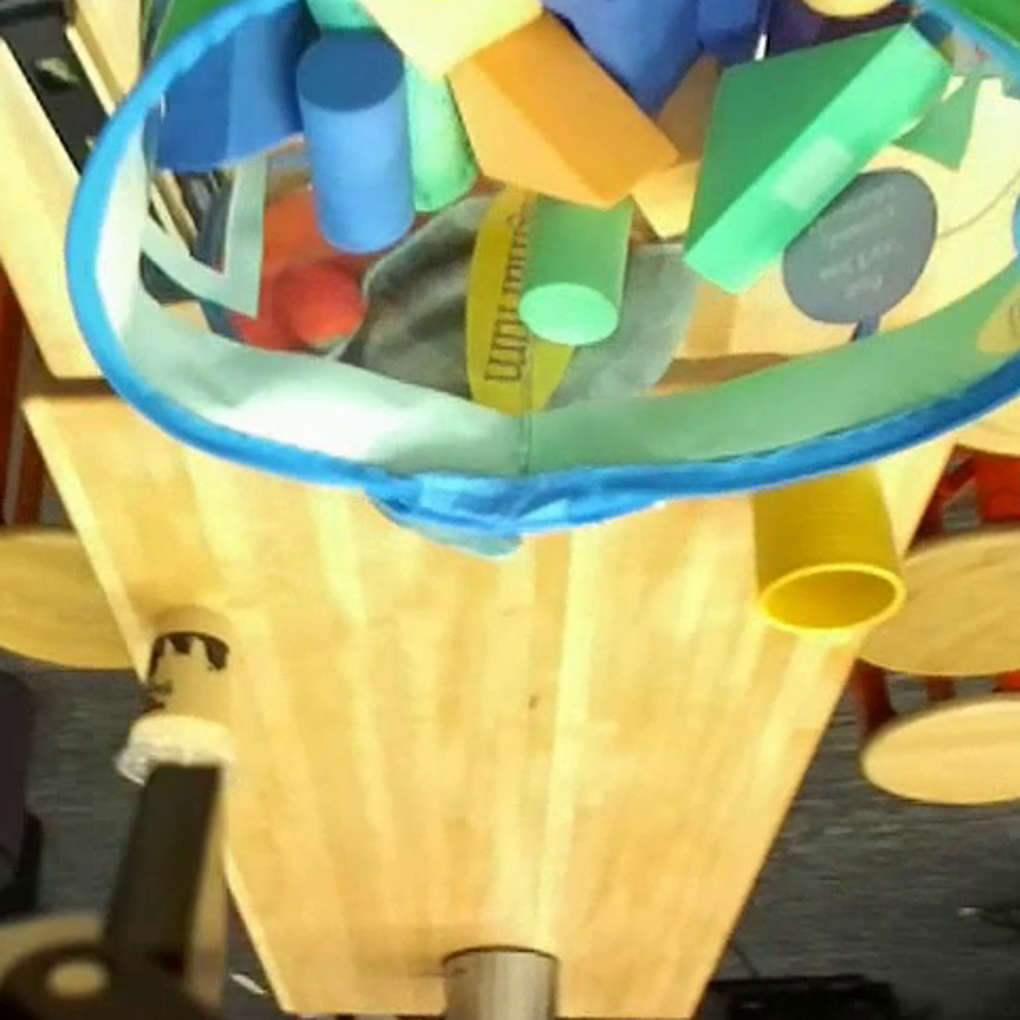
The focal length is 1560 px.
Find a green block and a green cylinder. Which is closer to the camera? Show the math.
Green block: at (821, 102), depth ≈ 54.2 cm
Green cylinder: at (577, 234), depth ≈ 59.9 cm
Compare the depths: 54.2 < 59.9
Closer: green block
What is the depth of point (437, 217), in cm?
67.2
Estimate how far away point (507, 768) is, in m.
1.536
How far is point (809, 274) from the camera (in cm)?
57.6
